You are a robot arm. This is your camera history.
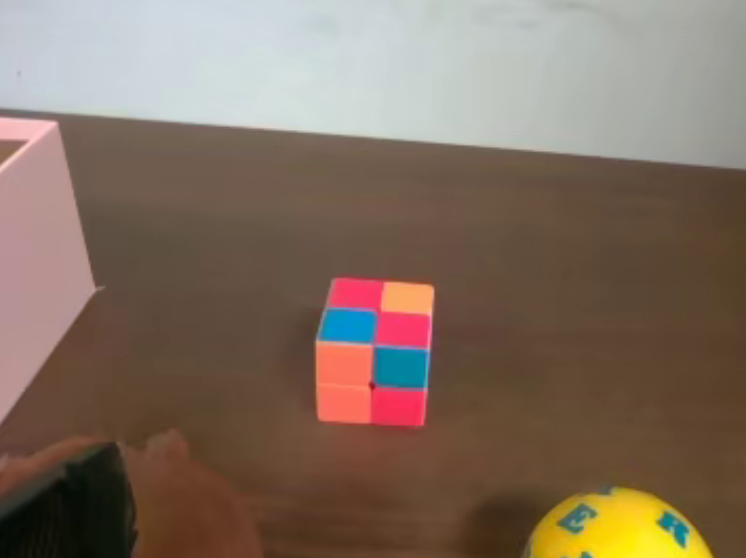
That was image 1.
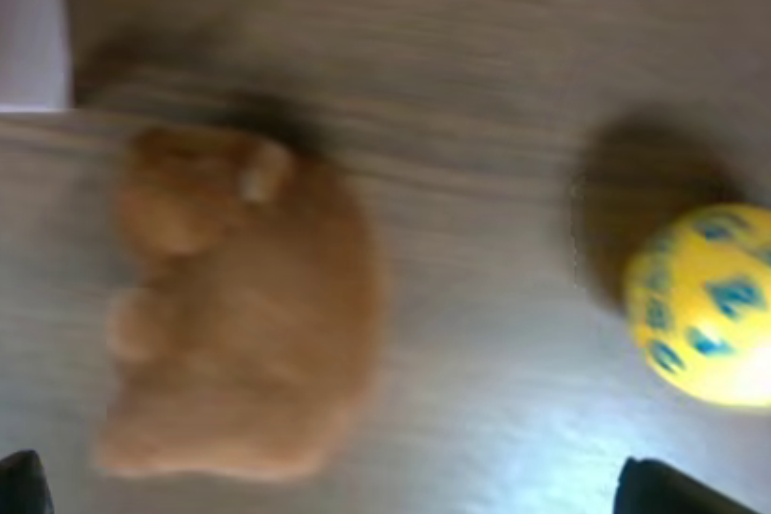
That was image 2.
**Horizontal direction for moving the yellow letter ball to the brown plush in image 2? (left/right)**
left

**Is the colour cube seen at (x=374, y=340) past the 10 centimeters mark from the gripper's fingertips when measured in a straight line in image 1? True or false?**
true

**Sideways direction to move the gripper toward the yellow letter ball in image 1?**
right

